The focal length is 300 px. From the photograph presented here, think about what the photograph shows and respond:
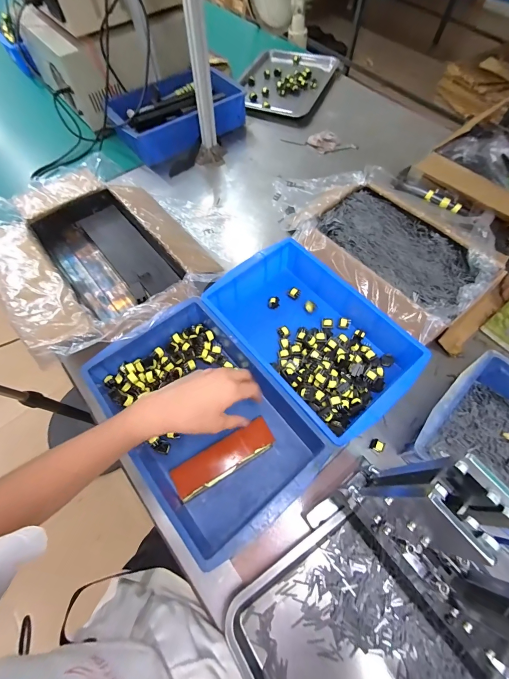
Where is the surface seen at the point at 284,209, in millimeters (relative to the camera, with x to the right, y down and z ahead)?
(80, -341, 796)

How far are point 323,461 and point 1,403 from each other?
1.676 metres

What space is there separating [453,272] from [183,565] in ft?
2.363

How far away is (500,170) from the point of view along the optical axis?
2.472ft

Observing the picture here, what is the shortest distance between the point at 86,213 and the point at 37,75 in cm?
74.6

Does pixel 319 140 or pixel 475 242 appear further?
pixel 319 140

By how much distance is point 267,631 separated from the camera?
40.9 centimetres

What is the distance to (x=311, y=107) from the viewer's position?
0.965 metres

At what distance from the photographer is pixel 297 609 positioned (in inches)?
16.59

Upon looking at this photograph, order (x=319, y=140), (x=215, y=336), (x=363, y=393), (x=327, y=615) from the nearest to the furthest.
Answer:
(x=327, y=615) → (x=363, y=393) → (x=215, y=336) → (x=319, y=140)

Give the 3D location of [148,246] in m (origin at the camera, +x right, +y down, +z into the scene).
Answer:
(-0.249, -0.216, 0.710)

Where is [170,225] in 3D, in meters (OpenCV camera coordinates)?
(-0.197, -0.266, 0.710)

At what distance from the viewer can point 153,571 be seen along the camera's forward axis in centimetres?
49.7

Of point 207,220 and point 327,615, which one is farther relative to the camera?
point 207,220

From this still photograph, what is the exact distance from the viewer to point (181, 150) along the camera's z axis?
2.841 ft

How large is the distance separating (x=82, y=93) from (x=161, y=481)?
1.062m

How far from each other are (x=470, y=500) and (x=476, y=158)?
35.89 inches

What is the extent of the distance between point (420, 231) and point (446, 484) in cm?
61.0

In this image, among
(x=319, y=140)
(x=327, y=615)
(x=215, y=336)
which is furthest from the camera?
(x=319, y=140)

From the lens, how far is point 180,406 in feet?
1.191

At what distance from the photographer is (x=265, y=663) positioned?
39.3 centimetres

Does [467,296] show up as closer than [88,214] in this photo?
Yes

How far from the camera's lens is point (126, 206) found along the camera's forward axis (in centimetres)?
70.4
